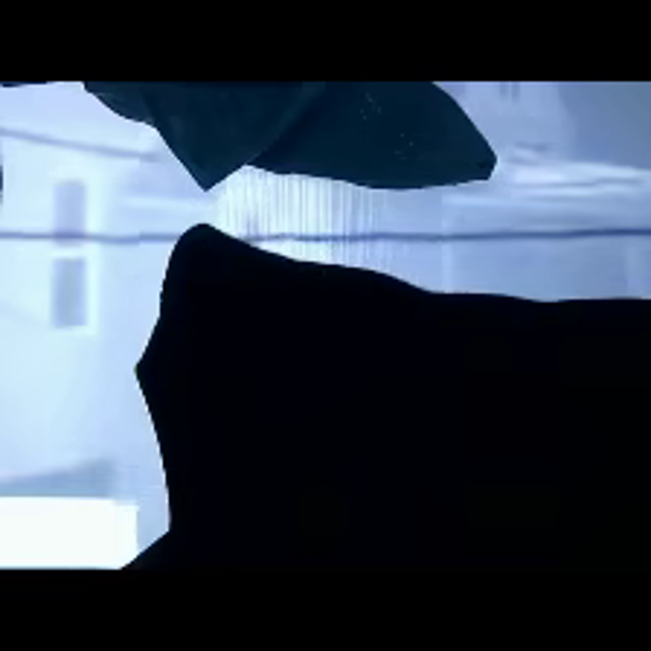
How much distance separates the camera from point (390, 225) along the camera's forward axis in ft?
0.943

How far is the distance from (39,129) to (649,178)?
255 mm

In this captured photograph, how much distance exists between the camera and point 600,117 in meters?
0.301

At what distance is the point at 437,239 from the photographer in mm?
290

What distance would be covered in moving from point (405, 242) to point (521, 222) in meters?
0.051

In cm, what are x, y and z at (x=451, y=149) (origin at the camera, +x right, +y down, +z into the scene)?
(6.1, -7.8, 28.9)

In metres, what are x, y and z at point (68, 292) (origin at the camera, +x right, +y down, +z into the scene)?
(-0.091, -0.017, 0.271)

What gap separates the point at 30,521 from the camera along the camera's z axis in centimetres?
26.6

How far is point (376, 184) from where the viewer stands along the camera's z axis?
28.5 cm

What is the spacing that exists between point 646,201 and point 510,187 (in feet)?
0.202

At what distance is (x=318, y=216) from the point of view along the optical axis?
28.4 centimetres

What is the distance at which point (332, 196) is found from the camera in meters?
0.285

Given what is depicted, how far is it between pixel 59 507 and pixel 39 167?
13.2 centimetres

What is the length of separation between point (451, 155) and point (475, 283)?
54mm

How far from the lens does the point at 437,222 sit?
29.0 centimetres

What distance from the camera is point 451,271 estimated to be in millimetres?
290

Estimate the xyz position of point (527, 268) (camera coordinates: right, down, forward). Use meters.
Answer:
(0.094, -0.029, 0.294)

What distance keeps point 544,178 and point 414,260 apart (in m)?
0.068
